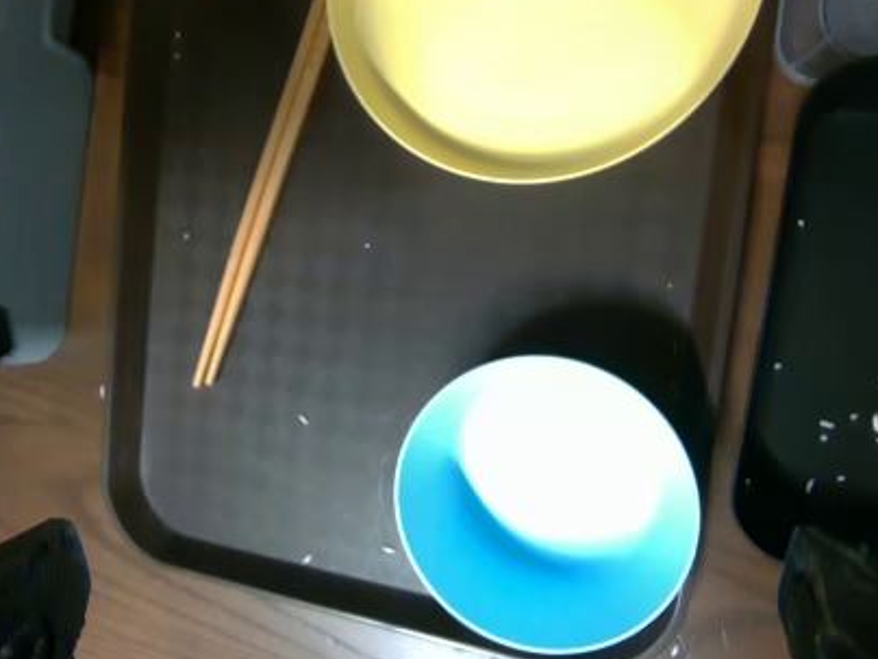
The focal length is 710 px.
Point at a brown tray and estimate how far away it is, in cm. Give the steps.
Position in the image: (437, 272)
Edge pixels: (122, 256), (727, 337)
Span in the image = sqrt((727 - 122)^2 + (337 - 256)^2) = 610 px
Actual span: about 30.6 cm
Distance = focal length * actual span / span in the image = 710 * 30.6 / 610 = 35.6 cm
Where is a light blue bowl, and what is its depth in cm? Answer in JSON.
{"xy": [548, 603], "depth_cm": 30.2}
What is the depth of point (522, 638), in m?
0.29
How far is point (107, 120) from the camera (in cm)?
38.2
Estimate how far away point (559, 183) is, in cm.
31.5
